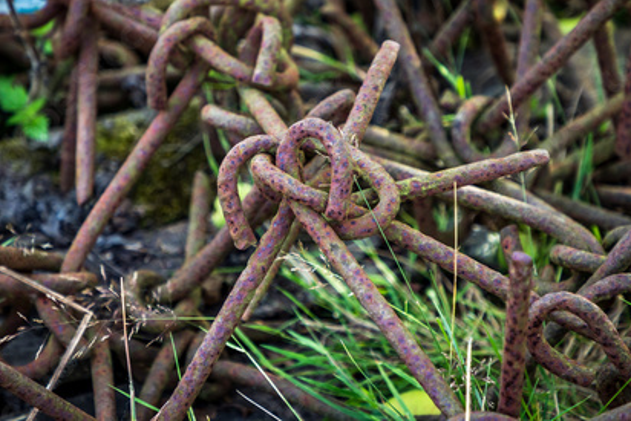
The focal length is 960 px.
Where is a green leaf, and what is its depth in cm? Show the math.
Position in the image: (414, 403)
Edge pixels: (386, 401), (438, 409)
Apparent span = sqrt((438 - 386)^2 + (409 - 401)^2) = 53 px
Physical span ≈ 4.4 cm
Depth = focal length * physical span / apparent span = 960 * 4.4 / 53 = 79.7 cm
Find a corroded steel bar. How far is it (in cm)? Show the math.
Position in the image: (380, 310)
Edge pixels: (288, 172), (454, 414)
Apparent span = sqrt((454 - 288)^2 + (414 - 172)^2) = 293 px
Physical span ≈ 19.9 cm
Depth = focal length * physical span / apparent span = 960 * 19.9 / 293 = 65.2 cm
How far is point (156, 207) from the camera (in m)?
1.013
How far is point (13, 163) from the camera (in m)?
1.040
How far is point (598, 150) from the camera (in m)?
0.930
